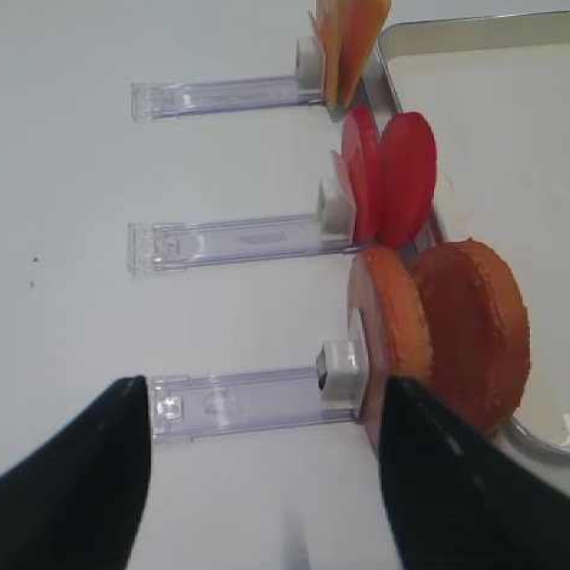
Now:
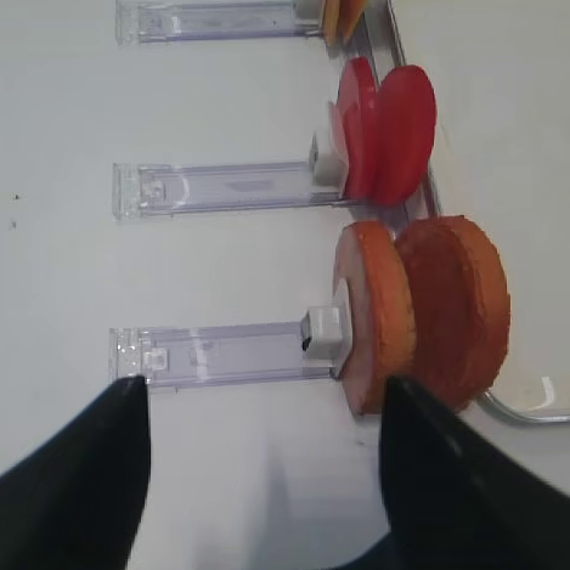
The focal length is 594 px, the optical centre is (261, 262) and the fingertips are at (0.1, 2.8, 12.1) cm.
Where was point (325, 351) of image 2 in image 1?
[343, 389]
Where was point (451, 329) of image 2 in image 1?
[470, 349]
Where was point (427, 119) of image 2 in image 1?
[428, 158]
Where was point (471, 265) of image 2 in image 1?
[483, 279]
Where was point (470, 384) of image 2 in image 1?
[495, 403]
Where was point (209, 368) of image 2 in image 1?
[225, 416]
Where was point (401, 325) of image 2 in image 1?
[416, 339]
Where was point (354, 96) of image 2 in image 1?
[356, 141]
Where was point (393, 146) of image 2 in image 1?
[396, 184]
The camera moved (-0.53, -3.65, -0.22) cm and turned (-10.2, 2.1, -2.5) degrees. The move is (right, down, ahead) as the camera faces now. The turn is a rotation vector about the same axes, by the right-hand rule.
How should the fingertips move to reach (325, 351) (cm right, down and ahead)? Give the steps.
In image 1: (343, 389)
Lens distortion: small
With the camera's turn undone = (343, 389) rotated by (10.2, -2.1, 2.5) degrees = (316, 284)
Shift in y = 284 - 351 = -67 px
Pixels from centre = 284 - 262 = 22 px
Depth = (focal length * move down - pixels from centre * move ahead) / shift = (594 * (-3.65) - 22 * (-0.22)) / (-67) = (-2168.1 - (-4.84)) / (-67) = -2163.26 / (-67) = 32.3 cm
Right of the camera = (x - centre x) * depth / focal length = (325 - 261) * 32.3 / 594 = 3.5 cm
Down from the camera = (y - centre y) * depth / focal length = (351 - 262) * 32.3 / 594 = 4.8 cm
Offset = (right, down, depth) - fingertips = (3.5, 4.8, 32.3) - (0.1, 2.8, 12.1) = (3.4, 2.0, 20.2) cm
Would the fingertips close on that exact spot? no
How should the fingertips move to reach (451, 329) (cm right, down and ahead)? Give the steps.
In image 1: (470, 349)
Lens distortion: small
With the camera's turn undone = (470, 349) rotated by (10.2, -2.1, 2.5) degrees = (442, 251)
Shift in y = 251 - 329 = -78 px
Pixels from centre = 251 - 262 = -11 px
Depth = (focal length * move down - pixels from centre * move ahead) / shift = (594 * (-3.65) - (-11) * (-0.22)) / (-78) = (-2168.1 - 2.42) / (-78) = -2170.52 / (-78) = 27.8 cm
Right of the camera = (x - centre x) * depth / focal length = (451 - 261) * 27.8 / 594 = 8.9 cm
Down from the camera = (y - centre y) * depth / focal length = (329 - 262) * 27.8 / 594 = 3.1 cm
Offset = (right, down, depth) - fingertips = (8.9, 3.1, 27.8) - (0.1, 2.8, 12.1) = (8.8, 0.3, 15.7) cm
Would the fingertips close on that exact spot? no
